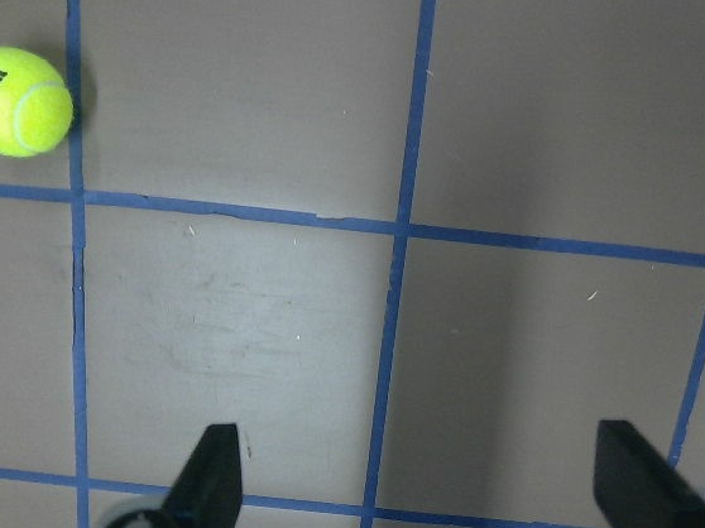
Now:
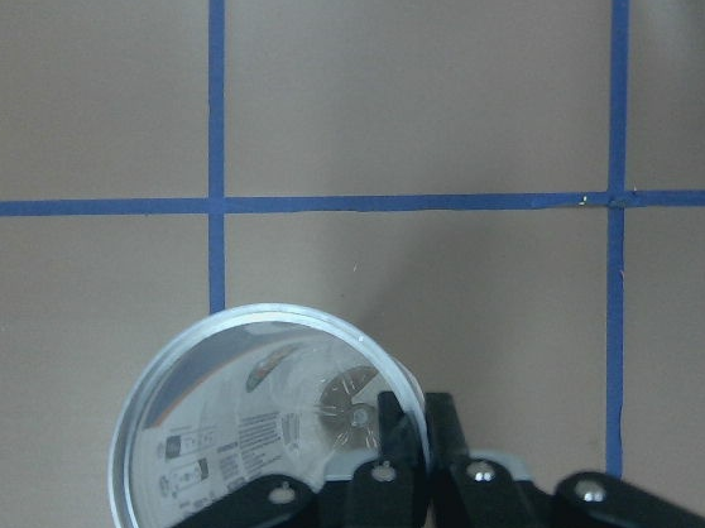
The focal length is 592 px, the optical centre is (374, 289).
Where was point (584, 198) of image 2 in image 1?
out of view
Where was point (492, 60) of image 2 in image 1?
out of view
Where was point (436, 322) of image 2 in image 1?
[635, 7]
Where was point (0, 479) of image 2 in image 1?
[225, 110]
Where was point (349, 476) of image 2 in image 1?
on the gripper
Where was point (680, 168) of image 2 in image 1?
out of view
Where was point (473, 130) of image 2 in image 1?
out of view
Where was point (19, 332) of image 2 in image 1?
out of view
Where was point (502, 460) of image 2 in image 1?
on the gripper
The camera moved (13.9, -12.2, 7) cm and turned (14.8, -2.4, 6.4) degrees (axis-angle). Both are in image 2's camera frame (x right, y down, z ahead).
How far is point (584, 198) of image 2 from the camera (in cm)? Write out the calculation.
Match in image 1: out of view, so can't triangulate
Depth by eye ~ 35.1 cm
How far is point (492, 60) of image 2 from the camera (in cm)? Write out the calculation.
Match in image 1: out of view, so can't triangulate
Depth by eye ~ 35.4 cm
